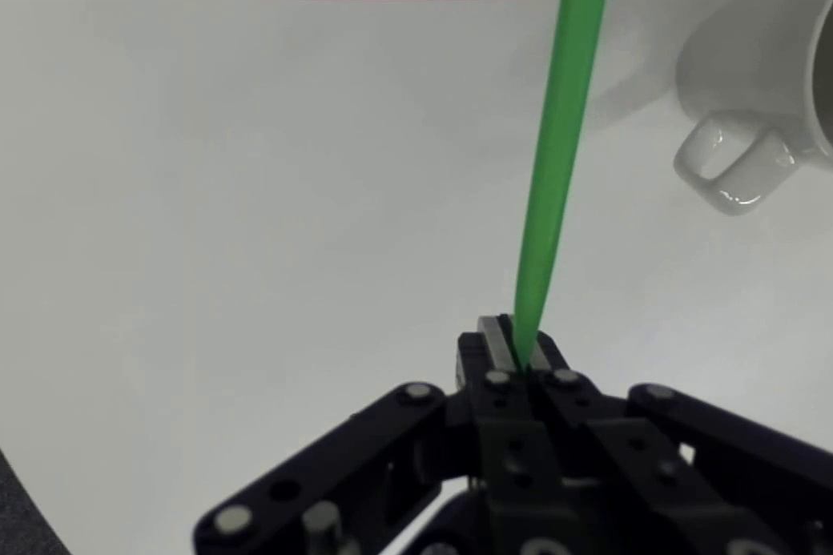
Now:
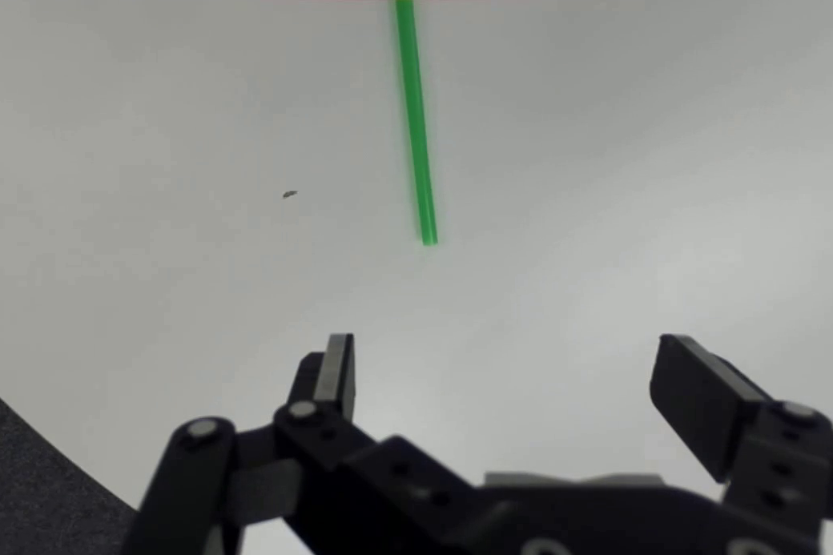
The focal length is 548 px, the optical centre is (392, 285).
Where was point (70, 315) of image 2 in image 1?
[153, 495]
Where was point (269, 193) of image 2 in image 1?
[339, 412]
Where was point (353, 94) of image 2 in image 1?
[417, 347]
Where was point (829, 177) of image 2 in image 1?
[797, 429]
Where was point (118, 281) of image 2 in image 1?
[201, 471]
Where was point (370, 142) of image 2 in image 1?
[426, 381]
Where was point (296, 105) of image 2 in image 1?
[371, 352]
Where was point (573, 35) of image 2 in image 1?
[593, 318]
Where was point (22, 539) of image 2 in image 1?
out of view
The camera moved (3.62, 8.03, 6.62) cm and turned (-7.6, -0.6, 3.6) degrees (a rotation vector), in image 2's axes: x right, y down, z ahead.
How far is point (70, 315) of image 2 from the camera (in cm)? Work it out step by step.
In image 1: (153, 495)
Lens distortion: small
Corrected for the turn = (153, 495) rotated by (7.6, 0.6, -3.6) degrees = (180, 428)
Parallax in y = 428 - 315 = 113 px
Pixels from centre = 428 - 285 = 143 px
Depth = (focal length * move down - pixels from centre * move ahead) / parallax = (548 * 8.03 - 143 * 6.62) / 113 = (4400.44 - 946.66) / 113 = 3453.78 / 113 = 30.6 cm
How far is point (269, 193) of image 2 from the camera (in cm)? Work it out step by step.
In image 1: (339, 412)
Lens distortion: small
Corrected for the turn = (339, 412) rotated by (7.6, 0.6, -3.6) degrees = (352, 340)
Parallax in y = 340 - 193 = 147 px
Pixels from centre = 340 - 285 = 55 px
Depth = (focal length * move down - pixels from centre * move ahead) / parallax = (548 * 8.03 - 55 * 6.62) / 147 = (4400.44 - 364.1) / 147 = 4036.34 / 147 = 27.5 cm
